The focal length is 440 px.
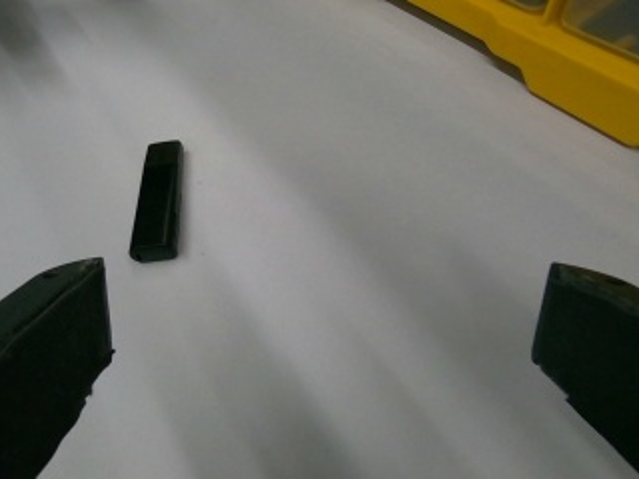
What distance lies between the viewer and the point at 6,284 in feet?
0.536

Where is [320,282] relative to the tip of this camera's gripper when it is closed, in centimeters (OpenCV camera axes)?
(0.2, 0.9, 4.7)

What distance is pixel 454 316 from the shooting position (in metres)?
0.152

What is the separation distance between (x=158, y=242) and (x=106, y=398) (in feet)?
0.189

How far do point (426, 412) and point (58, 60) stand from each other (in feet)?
0.907

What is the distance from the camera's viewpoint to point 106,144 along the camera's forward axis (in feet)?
0.677

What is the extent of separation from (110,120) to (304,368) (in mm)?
164

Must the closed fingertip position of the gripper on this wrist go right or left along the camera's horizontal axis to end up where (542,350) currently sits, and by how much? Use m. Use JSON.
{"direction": "right", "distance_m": 0.048}

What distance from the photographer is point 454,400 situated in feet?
0.448

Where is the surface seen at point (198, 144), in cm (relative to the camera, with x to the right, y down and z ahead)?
(-5.8, -4.5, 20.3)

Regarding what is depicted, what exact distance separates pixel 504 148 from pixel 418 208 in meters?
0.050

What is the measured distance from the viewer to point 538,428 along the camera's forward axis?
13.2 centimetres

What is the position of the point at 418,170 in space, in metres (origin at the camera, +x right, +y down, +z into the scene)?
(0.041, -0.029, 0.188)

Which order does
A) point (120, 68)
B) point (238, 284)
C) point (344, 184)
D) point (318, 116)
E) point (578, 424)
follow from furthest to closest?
point (120, 68) → point (318, 116) → point (344, 184) → point (238, 284) → point (578, 424)

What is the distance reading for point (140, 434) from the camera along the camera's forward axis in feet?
0.432

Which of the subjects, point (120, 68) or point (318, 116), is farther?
point (120, 68)

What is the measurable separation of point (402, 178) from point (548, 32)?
92mm

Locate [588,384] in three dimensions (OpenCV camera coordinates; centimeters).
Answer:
(4.9, 2.6, 8.4)

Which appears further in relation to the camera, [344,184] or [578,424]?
[344,184]

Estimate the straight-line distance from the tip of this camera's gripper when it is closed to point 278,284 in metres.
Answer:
0.050

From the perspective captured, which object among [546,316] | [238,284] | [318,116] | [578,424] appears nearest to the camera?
[546,316]

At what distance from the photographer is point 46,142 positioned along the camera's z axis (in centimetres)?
21.0

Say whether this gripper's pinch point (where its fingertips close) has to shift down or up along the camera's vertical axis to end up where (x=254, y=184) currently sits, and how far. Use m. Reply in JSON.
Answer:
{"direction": "up", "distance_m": 0.030}

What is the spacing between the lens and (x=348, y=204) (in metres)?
0.179

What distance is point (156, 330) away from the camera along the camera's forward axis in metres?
0.151

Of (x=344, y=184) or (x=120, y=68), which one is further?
(x=120, y=68)

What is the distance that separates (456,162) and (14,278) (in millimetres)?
189
